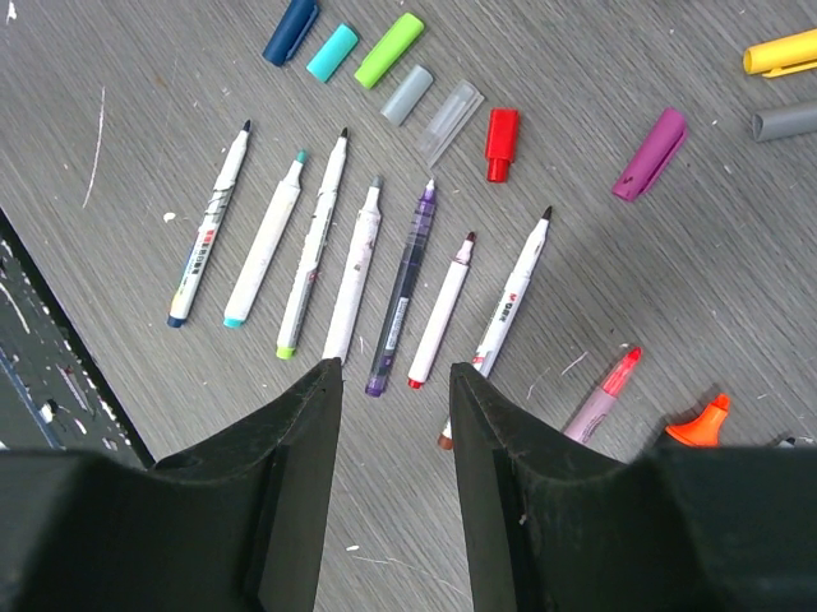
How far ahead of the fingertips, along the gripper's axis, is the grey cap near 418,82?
0.168 m more.
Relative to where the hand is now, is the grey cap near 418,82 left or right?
Going by the photo, right.
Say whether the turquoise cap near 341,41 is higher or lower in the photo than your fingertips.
In the photo, the turquoise cap near 341,41 appears higher than the fingertips.
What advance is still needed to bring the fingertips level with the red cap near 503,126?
0.139 m more.
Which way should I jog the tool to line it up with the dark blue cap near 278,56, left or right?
Left for the dark blue cap near 278,56.
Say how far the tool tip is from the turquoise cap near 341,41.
0.198 m in a straight line.
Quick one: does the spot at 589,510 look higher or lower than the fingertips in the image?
The spot at 589,510 is lower in the image.
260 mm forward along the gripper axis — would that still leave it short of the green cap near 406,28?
Nope.
